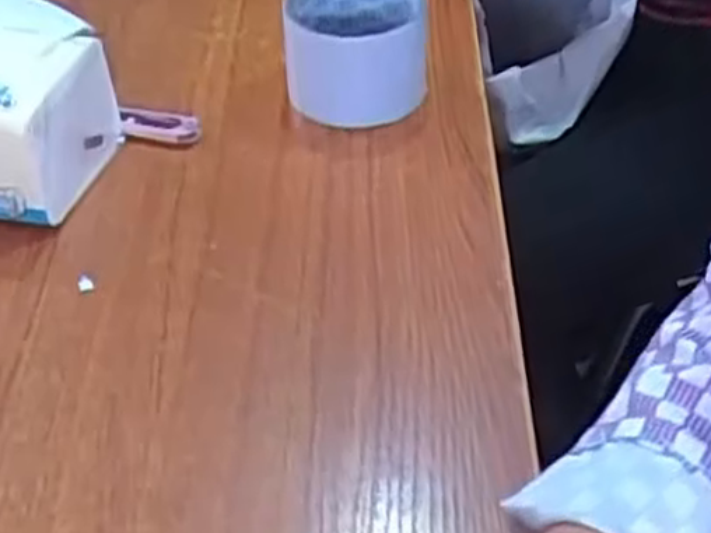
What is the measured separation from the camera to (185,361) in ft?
1.529

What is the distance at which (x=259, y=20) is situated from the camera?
677 millimetres

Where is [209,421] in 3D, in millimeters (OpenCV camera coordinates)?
(-62, 66, 444)

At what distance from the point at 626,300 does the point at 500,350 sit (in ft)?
1.000

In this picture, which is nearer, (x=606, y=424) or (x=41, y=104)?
(x=606, y=424)

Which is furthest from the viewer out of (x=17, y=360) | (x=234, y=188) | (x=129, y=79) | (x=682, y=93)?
(x=682, y=93)

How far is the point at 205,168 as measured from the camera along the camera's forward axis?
569mm

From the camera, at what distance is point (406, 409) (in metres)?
0.451

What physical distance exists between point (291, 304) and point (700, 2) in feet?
1.539

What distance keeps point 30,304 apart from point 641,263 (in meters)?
0.455

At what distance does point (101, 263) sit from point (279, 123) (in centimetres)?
14.2

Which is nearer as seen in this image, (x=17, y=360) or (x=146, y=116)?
(x=17, y=360)

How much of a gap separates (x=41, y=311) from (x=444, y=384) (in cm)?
19.3

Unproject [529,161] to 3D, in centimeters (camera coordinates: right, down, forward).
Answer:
(12.8, -7.7, 75.5)

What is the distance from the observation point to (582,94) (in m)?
0.764

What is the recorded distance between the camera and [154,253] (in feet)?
1.699

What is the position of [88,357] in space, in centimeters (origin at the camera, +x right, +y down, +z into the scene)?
(-12.0, 4.1, 46.9)

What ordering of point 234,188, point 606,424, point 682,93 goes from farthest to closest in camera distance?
point 682,93
point 234,188
point 606,424

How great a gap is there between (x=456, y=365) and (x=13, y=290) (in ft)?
0.711

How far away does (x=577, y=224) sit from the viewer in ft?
2.515

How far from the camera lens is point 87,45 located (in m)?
0.535

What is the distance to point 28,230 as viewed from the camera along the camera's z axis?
0.533 metres

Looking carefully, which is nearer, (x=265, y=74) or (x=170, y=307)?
(x=170, y=307)
